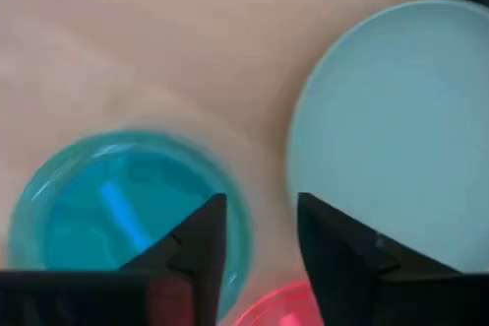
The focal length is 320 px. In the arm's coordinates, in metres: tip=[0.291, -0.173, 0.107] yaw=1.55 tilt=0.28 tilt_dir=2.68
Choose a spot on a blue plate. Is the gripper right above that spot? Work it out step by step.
Blue plate: at (126, 217)
Going straight down, the gripper lands at: (224, 158)
Error right in the picture ≈ -0.067 m
Error up in the picture ≈ -0.039 m
Picture right, in the arm's axes = (cos(yaw), sin(yaw)) = (cos(1.55), sin(1.55)) = (0.021, 1.000)
Picture up, in the arm's axes = (-sin(yaw), cos(yaw)) = (-1.000, 0.021)
Move = error right × picture right + error up × picture up = -0.067 × (0.021, 1.000) + (-0.039) × (-1.000, 0.021) = (0.038, -0.068) m
Target = tip + move = (0.291, -0.173) + (0.038, -0.068) = (0.329, -0.241) m
Length of the move = √(0.038² + (-0.068)²) = 0.078 m
Lined up (within 0.02 m)? 0.078 ≥ 0.02, so no
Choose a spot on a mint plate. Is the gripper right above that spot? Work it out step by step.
Mint plate: at (415, 128)
Going straight down, the gripper lands at: (224, 158)
Error right in the picture ≈ 0.151 m
Error up in the picture ≈ 0.020 m
Picture right, in the arm's axes = (cos(yaw), sin(yaw)) = (cos(1.55), sin(1.55)) = (0.021, 1.000)
Picture up, in the arm's axes = (-sin(yaw), cos(yaw)) = (-1.000, 0.021)
Move = error right × picture right + error up × picture up = 0.151 × (0.021, 1.000) + 0.020 × (-1.000, 0.021) = (-0.017, 0.151) m
Target = tip + move = (0.291, -0.173) + (-0.017, 0.151) = (0.274, -0.022) m
Length of the move = √((-0.017)² + 0.151²) = 0.152 m
Lined up (within 0.02 m)? 0.152 ≥ 0.02, so no
